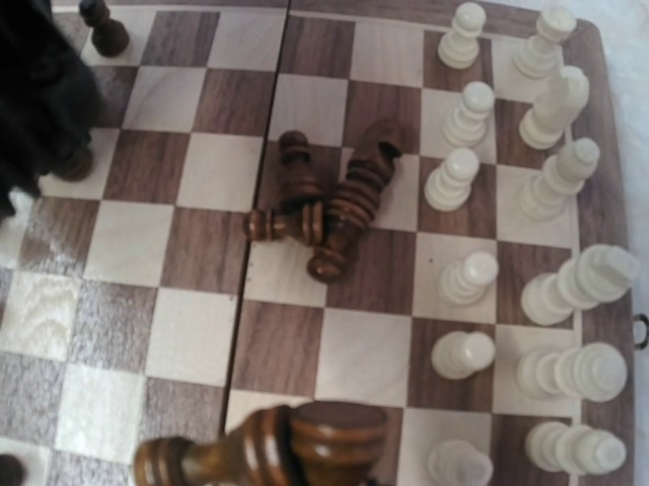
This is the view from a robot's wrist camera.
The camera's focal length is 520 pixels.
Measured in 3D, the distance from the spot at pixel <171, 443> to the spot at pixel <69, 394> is 10cm.
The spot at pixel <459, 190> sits 17cm from the camera.
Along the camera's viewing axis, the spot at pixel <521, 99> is 20cm out.
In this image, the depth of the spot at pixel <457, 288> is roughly 17cm.
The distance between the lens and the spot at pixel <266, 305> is 17cm.
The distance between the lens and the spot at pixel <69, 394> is 17cm.
